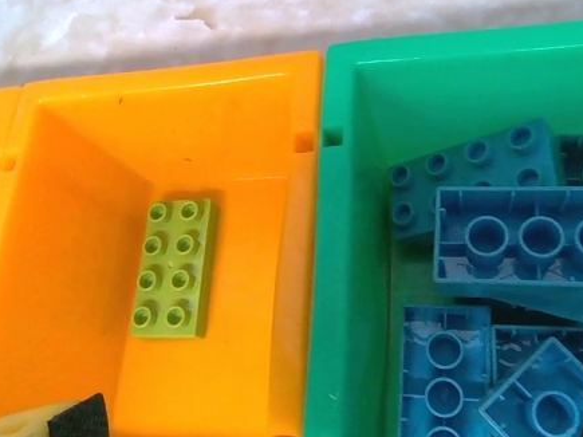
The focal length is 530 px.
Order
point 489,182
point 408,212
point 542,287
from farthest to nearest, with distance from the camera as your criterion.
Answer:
point 408,212 → point 489,182 → point 542,287

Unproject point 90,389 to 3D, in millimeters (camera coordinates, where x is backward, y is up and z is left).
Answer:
(-225, -71, 83)

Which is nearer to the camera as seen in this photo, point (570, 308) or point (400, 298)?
point (570, 308)

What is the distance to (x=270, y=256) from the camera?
0.784ft

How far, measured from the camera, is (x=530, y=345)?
0.564 ft

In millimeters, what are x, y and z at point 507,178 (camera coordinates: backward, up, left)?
(-179, 14, -76)

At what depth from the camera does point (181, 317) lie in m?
0.234

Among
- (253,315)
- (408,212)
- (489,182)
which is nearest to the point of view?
(489,182)

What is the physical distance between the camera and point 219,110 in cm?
20.0

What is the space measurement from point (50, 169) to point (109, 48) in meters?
0.137

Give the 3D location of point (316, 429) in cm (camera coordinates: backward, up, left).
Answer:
(-13.3, -5.4, -0.7)

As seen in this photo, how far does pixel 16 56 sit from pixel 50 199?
181 millimetres

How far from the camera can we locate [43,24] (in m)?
0.347

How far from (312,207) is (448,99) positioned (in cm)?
6.2

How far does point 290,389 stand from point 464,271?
0.065m

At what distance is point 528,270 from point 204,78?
125 millimetres

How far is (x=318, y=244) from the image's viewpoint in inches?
5.95

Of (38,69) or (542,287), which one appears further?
(38,69)

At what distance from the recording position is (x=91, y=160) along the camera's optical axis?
0.232 metres

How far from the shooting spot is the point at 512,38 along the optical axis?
0.154 meters

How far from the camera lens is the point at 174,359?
23.7cm

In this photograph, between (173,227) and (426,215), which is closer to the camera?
(426,215)

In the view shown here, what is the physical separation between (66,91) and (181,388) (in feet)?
0.423
